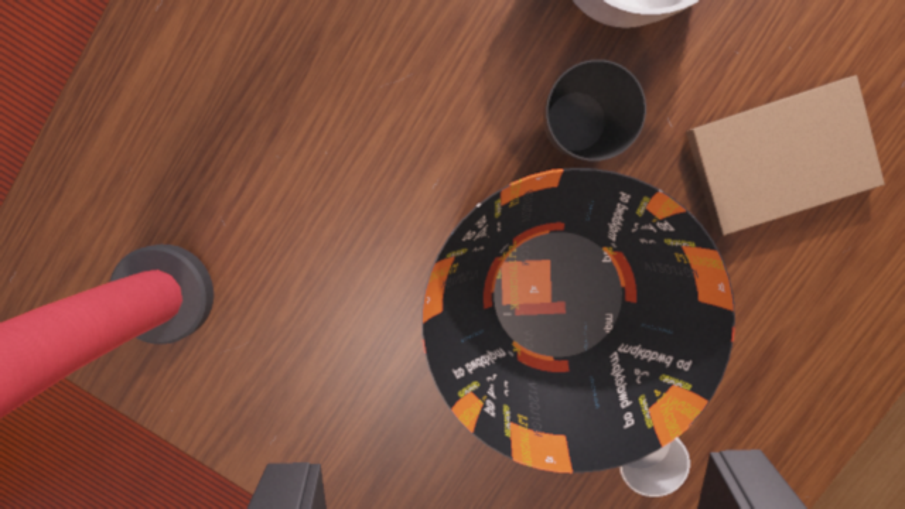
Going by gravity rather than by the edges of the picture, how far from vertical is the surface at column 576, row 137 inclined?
Roughly 90°

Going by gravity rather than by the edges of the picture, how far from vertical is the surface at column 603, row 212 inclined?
Roughly 30°

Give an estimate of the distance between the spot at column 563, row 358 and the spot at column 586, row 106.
Roughly 22.3cm

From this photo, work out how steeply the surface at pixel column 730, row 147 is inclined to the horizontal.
Roughly 0°

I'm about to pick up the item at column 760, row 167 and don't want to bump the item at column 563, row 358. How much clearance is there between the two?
Roughly 6.7cm

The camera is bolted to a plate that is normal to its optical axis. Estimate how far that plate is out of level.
Roughly 8°

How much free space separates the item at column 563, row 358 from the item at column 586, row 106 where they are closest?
Roughly 0.8cm

